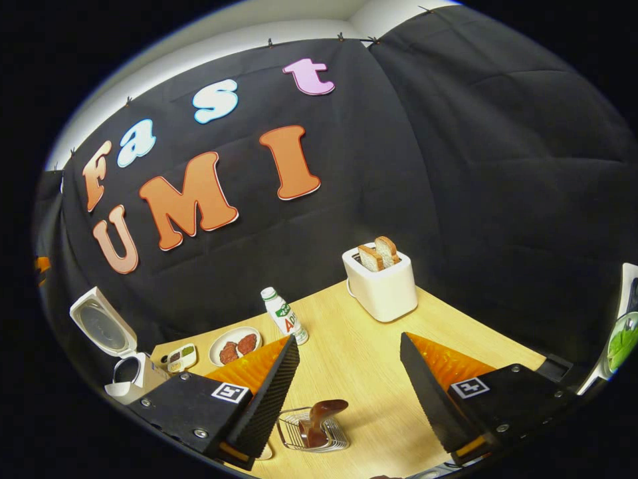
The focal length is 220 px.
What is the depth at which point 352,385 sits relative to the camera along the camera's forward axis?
31.8cm

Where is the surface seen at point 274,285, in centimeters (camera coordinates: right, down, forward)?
(-17.5, 20.1, 80.3)

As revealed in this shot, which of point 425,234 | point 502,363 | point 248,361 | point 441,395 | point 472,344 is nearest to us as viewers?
point 441,395

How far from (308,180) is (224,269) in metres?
0.486

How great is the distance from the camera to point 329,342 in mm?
467

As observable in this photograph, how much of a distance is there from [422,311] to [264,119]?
2.888ft

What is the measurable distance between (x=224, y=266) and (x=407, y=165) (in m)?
0.884

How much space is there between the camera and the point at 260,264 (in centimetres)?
77.7

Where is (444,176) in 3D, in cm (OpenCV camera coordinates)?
(51.6, -30.6, 75.2)

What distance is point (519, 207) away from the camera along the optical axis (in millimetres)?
468

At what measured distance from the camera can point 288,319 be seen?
47.5 centimetres

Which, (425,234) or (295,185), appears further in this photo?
(425,234)

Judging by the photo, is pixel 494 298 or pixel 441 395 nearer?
pixel 441 395

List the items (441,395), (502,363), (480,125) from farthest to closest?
(480,125) > (502,363) > (441,395)

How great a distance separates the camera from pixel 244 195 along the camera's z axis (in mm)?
719

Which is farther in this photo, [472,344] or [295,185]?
[295,185]

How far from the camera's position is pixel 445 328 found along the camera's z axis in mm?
360

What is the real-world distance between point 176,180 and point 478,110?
1134 mm

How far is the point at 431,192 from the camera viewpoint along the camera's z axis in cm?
86.6

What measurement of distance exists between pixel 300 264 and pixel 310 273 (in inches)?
2.25

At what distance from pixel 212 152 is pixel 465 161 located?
94.7 cm

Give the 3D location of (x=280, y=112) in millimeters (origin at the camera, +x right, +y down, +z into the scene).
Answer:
(-167, -551, 683)

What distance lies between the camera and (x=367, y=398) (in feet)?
0.895
